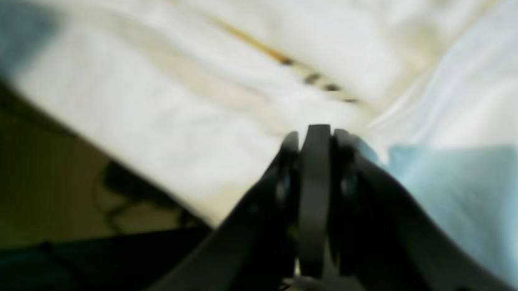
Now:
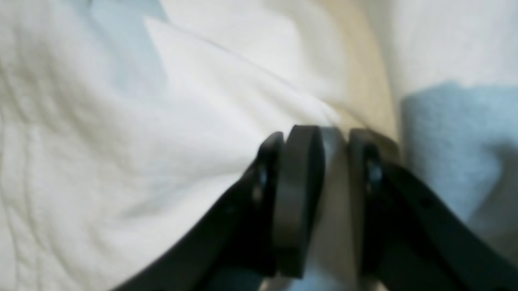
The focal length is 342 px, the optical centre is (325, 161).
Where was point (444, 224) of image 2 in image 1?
on the gripper
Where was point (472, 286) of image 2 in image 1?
on the gripper
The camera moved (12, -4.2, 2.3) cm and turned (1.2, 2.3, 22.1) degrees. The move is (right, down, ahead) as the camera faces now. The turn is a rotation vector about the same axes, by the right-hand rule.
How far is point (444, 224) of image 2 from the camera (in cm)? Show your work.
Match in image 1: it moves with the camera, so can't triangulate
Estimated depth ≈ 7.2 cm
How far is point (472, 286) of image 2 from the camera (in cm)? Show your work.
Match in image 1: it moves with the camera, so can't triangulate
Estimated depth ≈ 5.7 cm
